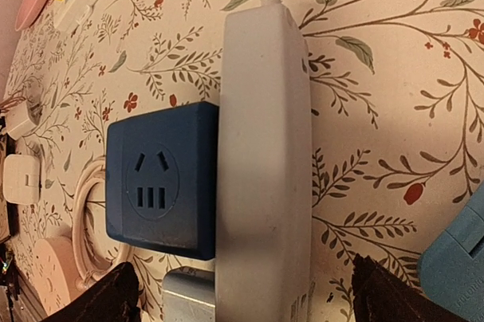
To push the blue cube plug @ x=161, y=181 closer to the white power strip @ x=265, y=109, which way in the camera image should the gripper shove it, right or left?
Right
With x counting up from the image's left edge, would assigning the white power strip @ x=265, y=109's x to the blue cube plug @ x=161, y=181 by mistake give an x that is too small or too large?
Too large
